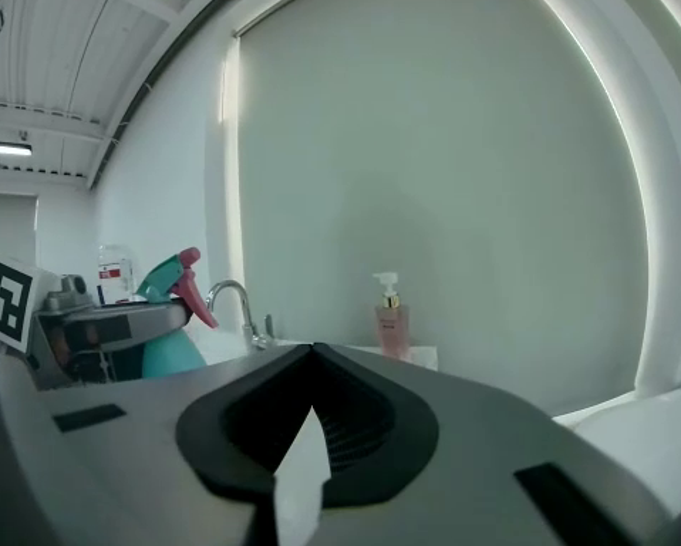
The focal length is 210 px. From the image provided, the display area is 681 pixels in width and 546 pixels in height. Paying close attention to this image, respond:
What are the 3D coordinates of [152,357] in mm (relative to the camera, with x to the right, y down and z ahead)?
(-157, 80, 143)

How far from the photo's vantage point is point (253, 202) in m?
0.846

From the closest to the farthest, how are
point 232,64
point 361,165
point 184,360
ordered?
point 184,360, point 361,165, point 232,64

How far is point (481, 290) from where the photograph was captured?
0.576 metres

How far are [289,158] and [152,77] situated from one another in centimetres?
183.9

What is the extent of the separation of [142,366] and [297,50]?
1.219 meters

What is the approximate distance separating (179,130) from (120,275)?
1.117 m

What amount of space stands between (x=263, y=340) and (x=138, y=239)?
1.332 metres

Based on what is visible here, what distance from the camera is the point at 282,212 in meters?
0.795

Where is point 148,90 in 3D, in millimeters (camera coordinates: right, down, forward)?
(-1682, -1572, 1024)

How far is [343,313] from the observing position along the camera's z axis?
0.746 m

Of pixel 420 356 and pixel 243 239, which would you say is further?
pixel 243 239

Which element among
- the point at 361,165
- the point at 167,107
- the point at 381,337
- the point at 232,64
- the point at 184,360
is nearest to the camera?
the point at 184,360

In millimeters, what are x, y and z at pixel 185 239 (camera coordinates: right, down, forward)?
(-711, -136, 831)

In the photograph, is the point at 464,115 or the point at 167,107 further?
the point at 167,107

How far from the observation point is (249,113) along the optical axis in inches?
31.67

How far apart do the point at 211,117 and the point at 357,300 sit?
1048 mm

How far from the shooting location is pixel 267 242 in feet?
2.755

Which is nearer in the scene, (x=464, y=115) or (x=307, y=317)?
(x=464, y=115)

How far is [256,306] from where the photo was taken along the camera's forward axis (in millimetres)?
904

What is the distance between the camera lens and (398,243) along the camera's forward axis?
646mm

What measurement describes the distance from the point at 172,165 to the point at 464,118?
1.334 meters

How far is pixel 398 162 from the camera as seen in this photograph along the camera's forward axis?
0.608m
